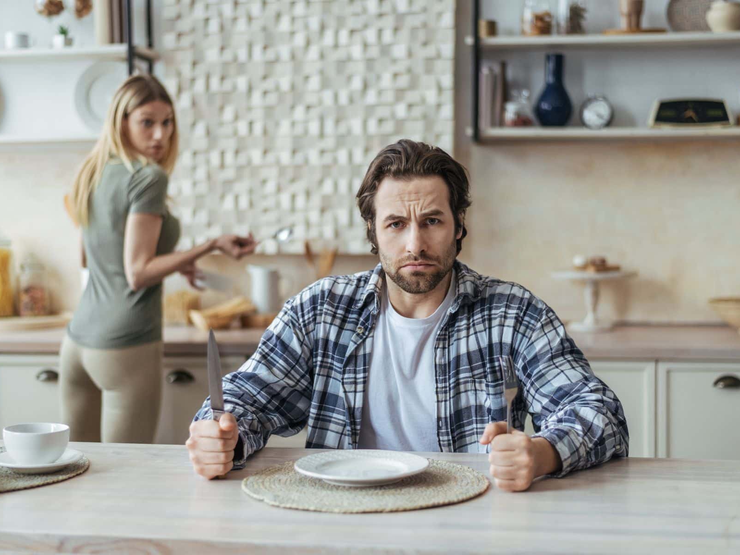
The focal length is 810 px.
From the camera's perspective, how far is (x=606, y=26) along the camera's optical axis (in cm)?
313

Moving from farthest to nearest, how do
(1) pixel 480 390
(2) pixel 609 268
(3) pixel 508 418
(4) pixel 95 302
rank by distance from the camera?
(2) pixel 609 268 > (4) pixel 95 302 > (1) pixel 480 390 > (3) pixel 508 418

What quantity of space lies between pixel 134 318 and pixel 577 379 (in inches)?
55.2

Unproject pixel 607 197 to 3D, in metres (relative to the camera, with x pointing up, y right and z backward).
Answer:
(0.31, 0.93, -3.18)

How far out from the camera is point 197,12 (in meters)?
3.22

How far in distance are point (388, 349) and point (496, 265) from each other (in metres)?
1.60

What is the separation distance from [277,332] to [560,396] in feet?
1.94

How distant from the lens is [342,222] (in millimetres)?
3229

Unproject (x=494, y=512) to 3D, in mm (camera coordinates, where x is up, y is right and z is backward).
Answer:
(-325, 172, -1123)

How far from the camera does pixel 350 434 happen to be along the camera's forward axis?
1.65 m

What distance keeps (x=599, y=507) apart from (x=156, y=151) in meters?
1.87

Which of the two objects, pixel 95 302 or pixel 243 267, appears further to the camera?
pixel 243 267

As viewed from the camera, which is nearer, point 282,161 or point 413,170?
point 413,170

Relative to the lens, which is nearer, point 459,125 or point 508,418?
point 508,418

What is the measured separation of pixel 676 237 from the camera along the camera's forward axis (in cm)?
316

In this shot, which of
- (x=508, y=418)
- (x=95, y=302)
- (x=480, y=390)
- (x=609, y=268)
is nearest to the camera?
(x=508, y=418)

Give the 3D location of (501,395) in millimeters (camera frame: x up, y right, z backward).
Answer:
(-240, 268, -1654)

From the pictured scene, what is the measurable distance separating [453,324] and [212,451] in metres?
0.62

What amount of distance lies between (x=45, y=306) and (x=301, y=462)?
7.89 ft

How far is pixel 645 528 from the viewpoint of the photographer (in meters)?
1.06

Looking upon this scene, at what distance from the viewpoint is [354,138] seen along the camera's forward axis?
3.19 meters

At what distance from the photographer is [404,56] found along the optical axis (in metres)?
3.14

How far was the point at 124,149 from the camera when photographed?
7.95 ft
